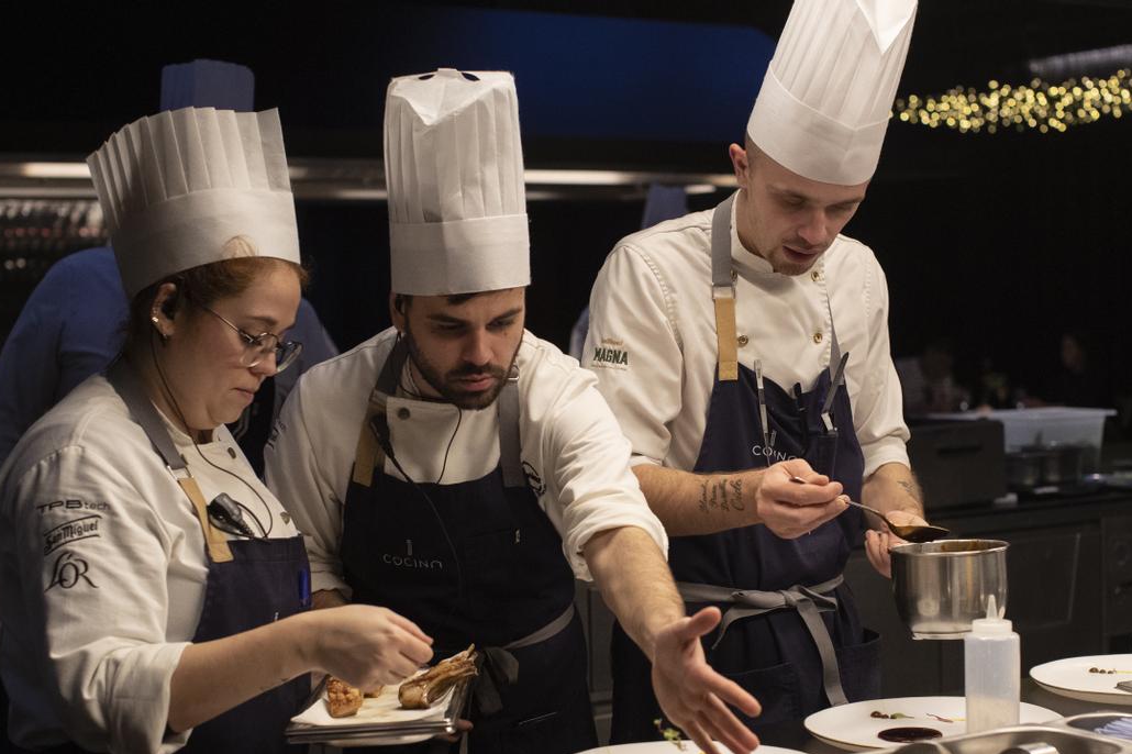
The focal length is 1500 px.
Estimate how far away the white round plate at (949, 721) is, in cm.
207.4
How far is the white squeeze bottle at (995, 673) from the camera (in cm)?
184.3
